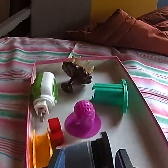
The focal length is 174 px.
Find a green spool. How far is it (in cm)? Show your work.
Location: (111, 95)
Edge pixels: (92, 96), (128, 96)
Span in the image = 128 - 92 = 36 px
Actual span ≈ 6.2 cm
Distance from the camera = focal length · actual span / span in the image = 174 · 6.2 / 36 = 30.0 cm
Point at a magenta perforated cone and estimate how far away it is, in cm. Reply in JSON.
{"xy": [83, 117], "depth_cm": 24.9}
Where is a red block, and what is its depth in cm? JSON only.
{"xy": [56, 131], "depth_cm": 23.2}
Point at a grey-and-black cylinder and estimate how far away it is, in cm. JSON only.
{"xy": [88, 159], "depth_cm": 18.8}
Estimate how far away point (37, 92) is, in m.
0.263
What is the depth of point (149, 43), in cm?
44.6
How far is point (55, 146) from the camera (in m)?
0.228
